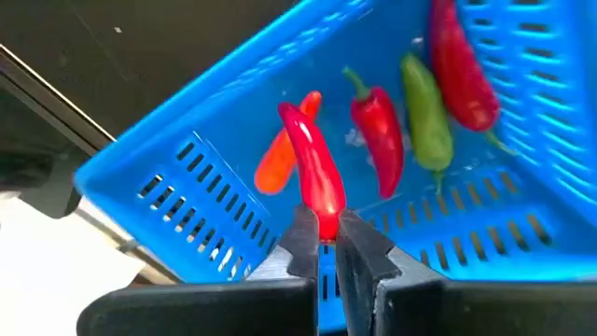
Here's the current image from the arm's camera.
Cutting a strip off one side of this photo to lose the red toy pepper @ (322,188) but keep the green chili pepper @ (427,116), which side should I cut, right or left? left
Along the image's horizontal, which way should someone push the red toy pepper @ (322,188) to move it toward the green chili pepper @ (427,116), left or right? right
